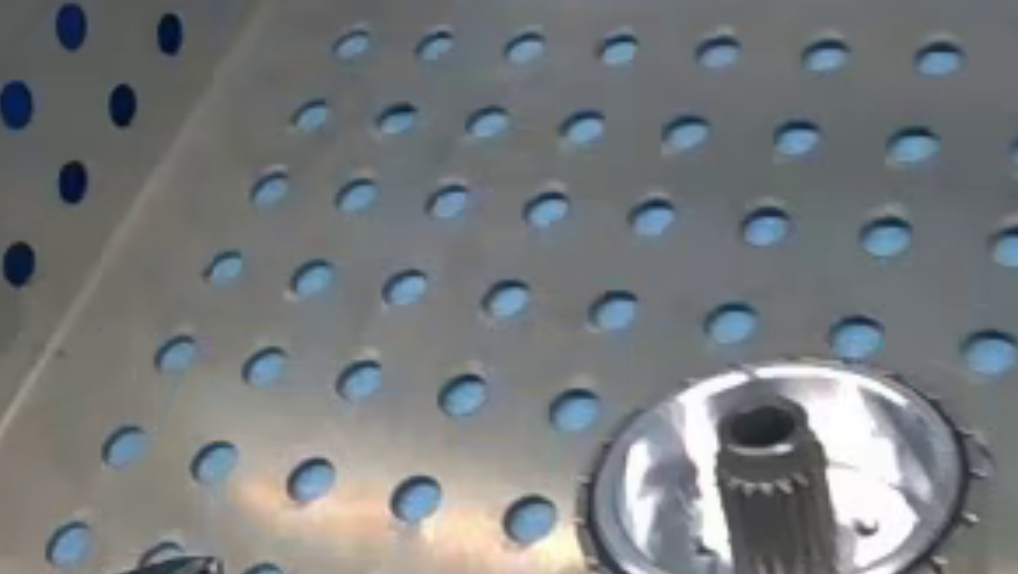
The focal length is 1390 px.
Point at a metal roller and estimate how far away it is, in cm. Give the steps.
Position in the image: (778, 523)
Opposite edges: (592, 572), (981, 572)
Size in the image = 981 − 592 = 389 px
Real size ≈ 3.6 cm
Distance = focal length × real size ÷ size in the image = 1390 × 3.6 ÷ 389 = 12.9 cm
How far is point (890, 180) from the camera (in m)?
0.18
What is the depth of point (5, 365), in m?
0.20
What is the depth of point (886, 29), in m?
0.20
